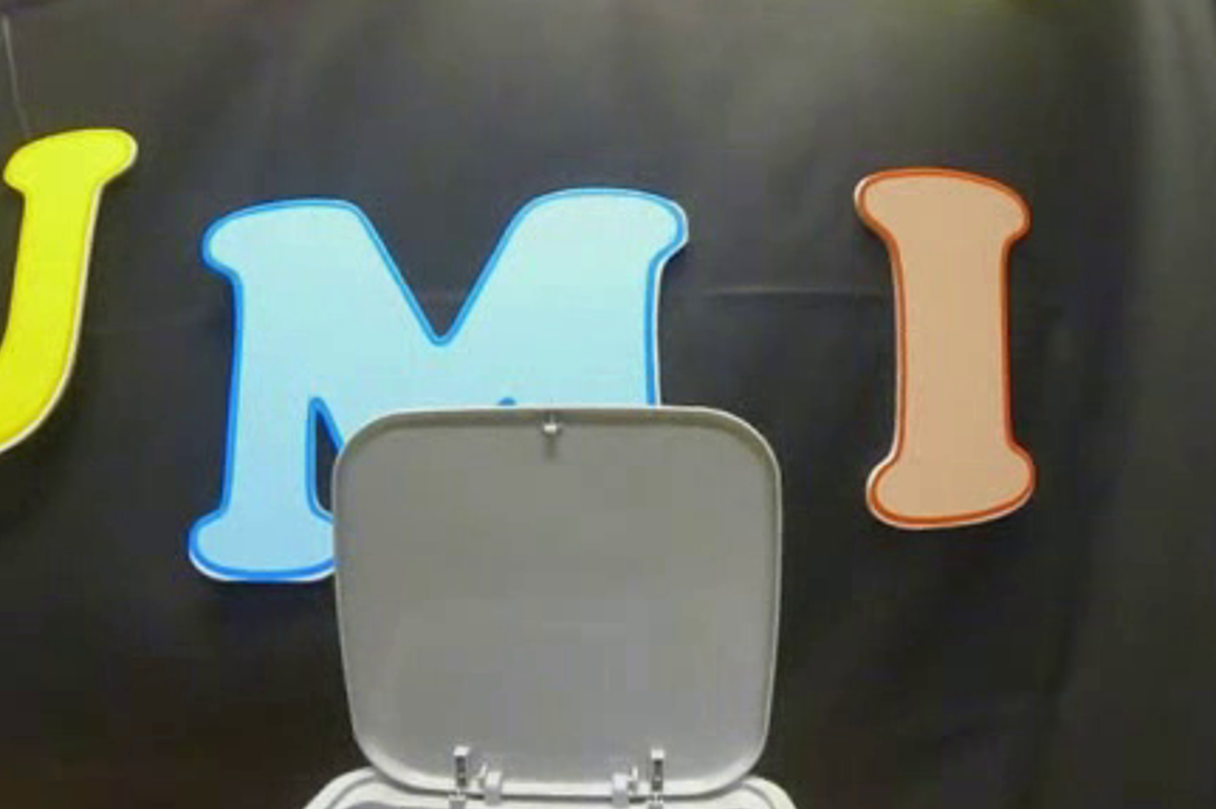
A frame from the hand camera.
Please check if the lid at (548,531)'s width goes beyond 400 millimetres. True or false?
Answer:
False
